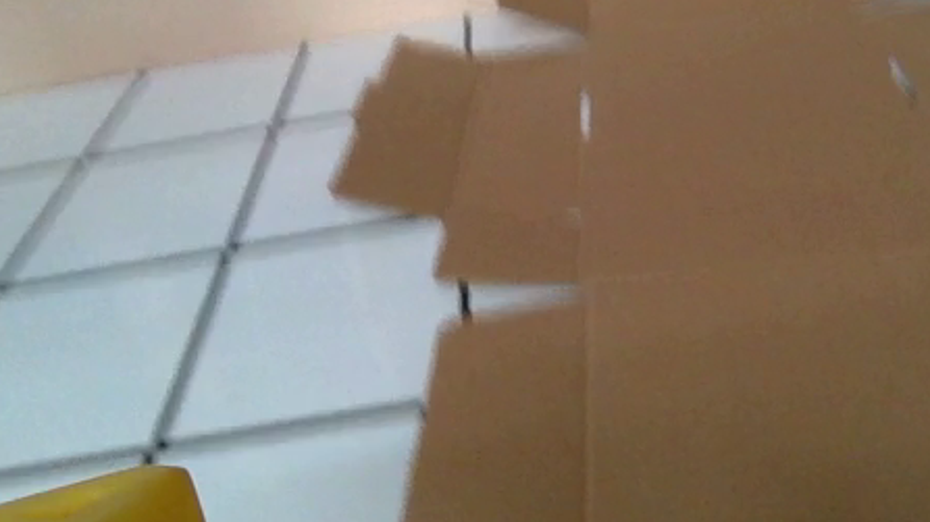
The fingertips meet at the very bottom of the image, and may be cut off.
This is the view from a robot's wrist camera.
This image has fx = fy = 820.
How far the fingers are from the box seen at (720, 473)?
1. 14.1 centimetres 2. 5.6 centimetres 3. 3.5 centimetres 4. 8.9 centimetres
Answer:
1.
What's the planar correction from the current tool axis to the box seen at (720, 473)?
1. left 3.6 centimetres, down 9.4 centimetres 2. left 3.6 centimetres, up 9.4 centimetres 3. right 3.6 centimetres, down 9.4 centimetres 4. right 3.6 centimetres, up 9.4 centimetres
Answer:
3.
